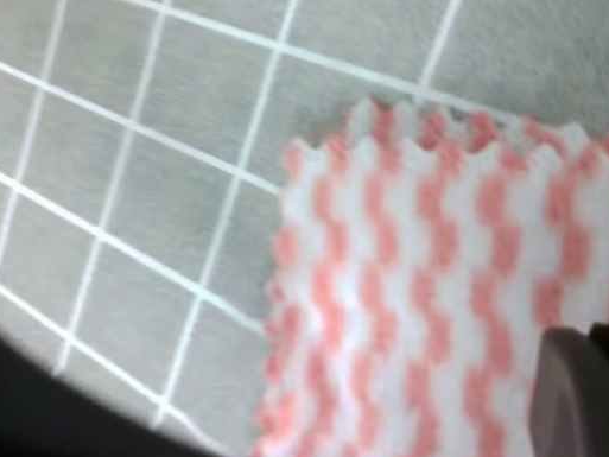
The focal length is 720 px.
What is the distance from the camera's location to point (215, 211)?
0.220 metres

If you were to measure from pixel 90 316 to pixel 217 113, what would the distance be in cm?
8.7

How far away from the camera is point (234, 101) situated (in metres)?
0.216

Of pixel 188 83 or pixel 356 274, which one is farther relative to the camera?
pixel 188 83

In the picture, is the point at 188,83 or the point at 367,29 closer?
the point at 367,29

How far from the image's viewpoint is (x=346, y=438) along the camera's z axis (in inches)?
7.57

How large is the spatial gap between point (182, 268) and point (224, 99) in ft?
0.179

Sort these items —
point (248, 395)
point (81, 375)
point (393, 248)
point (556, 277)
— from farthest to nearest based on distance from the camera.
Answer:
point (81, 375)
point (248, 395)
point (393, 248)
point (556, 277)

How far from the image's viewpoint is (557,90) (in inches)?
6.52

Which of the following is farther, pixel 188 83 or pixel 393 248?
pixel 188 83

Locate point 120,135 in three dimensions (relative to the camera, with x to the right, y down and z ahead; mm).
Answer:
(-62, -31, 242)

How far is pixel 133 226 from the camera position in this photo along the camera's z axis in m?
0.239

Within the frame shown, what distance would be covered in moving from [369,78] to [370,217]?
37 mm

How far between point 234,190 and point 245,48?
0.042 meters

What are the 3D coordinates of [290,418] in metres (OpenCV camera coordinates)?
(-0.004, 0.053, 0.203)

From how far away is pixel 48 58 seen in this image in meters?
0.263

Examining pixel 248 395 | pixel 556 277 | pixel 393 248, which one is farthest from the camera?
pixel 248 395

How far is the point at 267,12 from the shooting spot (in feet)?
0.687

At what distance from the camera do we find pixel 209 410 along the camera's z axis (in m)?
0.220

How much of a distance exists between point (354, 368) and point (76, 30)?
0.508ft

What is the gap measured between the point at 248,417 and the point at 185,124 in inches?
3.61

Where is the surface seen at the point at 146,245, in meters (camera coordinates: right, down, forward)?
(-0.051, 0.005, 0.236)

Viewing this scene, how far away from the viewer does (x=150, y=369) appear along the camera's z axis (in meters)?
0.234
